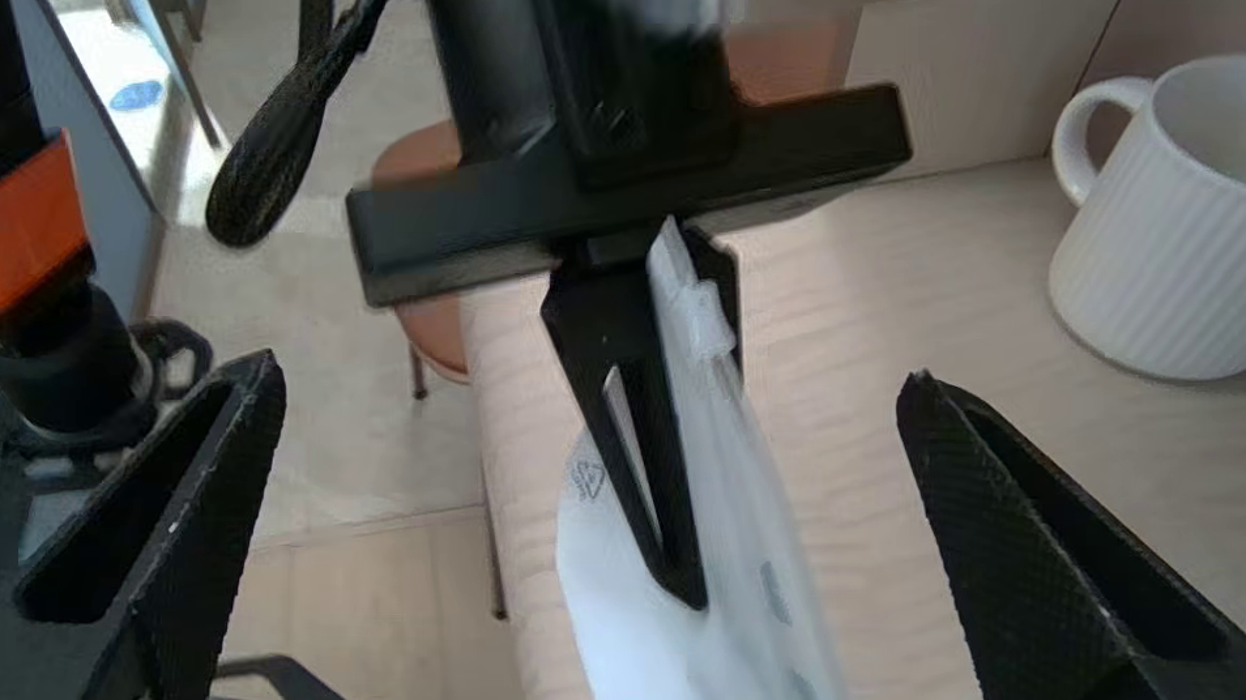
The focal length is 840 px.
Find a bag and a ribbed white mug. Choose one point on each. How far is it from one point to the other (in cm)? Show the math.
Bag: at (715, 683), depth ≈ 16.5 cm
Ribbed white mug: at (1200, 213), depth ≈ 29.9 cm
Difference in the image plane ≈ 24.0 cm
Depth difference = 29.9 - 16.5 = 13.4 cm
Distance = √(difference in the image plane² + depth difference²) = √(24.0² + 13.4²) = 27.5 cm
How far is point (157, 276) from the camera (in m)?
1.64
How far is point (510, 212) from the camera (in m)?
0.15
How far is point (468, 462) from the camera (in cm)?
129.2
